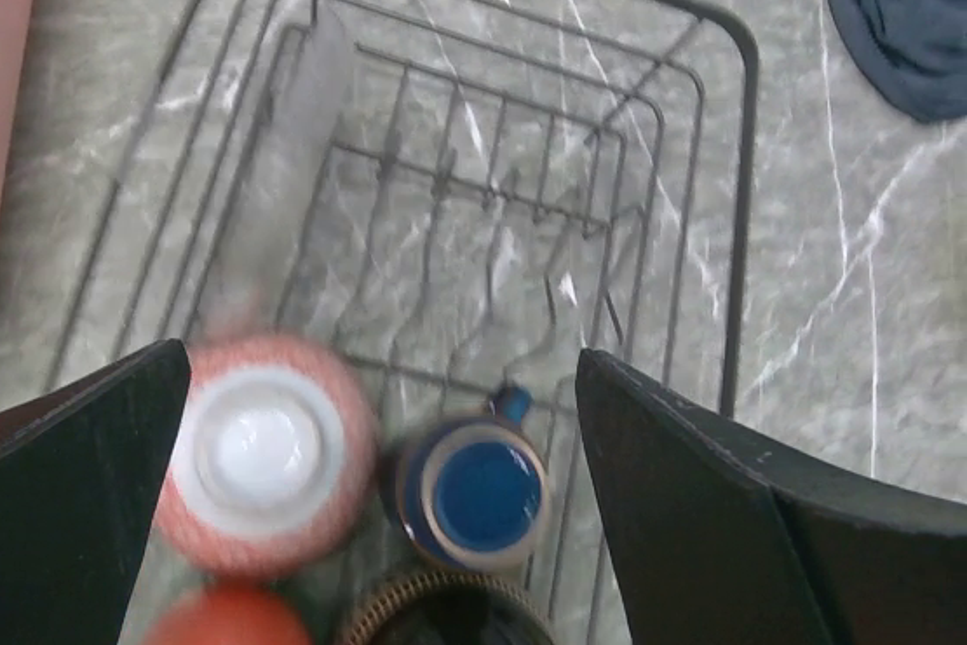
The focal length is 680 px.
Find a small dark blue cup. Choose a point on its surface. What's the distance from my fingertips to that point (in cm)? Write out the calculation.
Where the fingertips would meet: at (379, 361), depth ≈ 14.9 cm
Small dark blue cup: at (466, 485), depth ≈ 25.9 cm
Forward = object depth - fingertip depth = 25.9 - 14.9 = 11.0 cm
Right of the fingertips ≈ 2.8 cm
Down from the fingertips ≈ 6.0 cm
Distance = √(forward² + right² + down²) = √(11.0² + 2.8² + 6.0²) = 12.8 cm
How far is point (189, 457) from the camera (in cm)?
26.7
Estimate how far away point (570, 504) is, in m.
0.370
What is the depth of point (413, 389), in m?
0.368
